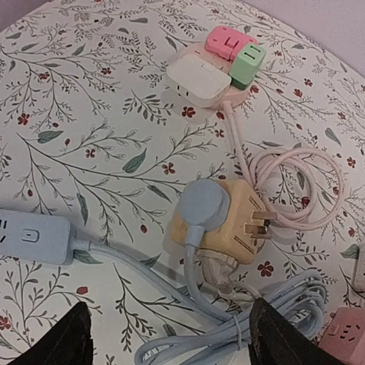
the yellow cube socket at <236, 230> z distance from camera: 179 millimeters
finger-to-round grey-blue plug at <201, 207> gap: 94 millimeters
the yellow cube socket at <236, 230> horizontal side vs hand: right
